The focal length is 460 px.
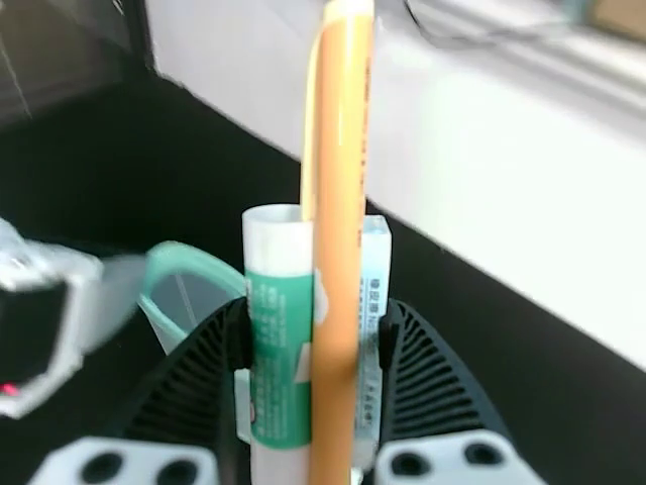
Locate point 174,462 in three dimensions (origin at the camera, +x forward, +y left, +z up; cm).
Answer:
(7.3, 2.3, -3.6)

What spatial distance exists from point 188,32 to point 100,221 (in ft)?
1.050

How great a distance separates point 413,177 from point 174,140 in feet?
1.185

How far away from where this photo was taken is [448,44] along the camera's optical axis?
425mm

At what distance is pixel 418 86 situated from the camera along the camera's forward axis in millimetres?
469

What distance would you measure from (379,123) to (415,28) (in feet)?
0.379

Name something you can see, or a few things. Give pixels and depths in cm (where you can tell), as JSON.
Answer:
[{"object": "pouch", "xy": [186, 289]}, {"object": "yellow pen", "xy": [339, 254], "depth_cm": 10.9}]

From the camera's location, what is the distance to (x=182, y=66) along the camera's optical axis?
2.446ft

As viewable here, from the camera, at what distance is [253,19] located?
57.5cm

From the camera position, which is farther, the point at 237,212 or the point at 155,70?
the point at 155,70

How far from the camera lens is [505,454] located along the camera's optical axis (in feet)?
0.246

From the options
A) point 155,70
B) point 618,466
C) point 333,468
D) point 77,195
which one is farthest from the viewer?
point 155,70

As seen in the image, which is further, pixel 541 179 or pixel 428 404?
pixel 541 179

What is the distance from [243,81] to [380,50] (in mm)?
247

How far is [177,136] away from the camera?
68.8 centimetres

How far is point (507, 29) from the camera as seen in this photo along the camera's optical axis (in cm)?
37.7

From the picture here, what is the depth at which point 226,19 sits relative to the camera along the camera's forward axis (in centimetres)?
61.1

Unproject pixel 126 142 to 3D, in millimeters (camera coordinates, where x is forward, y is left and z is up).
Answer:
(667, 276, 133)
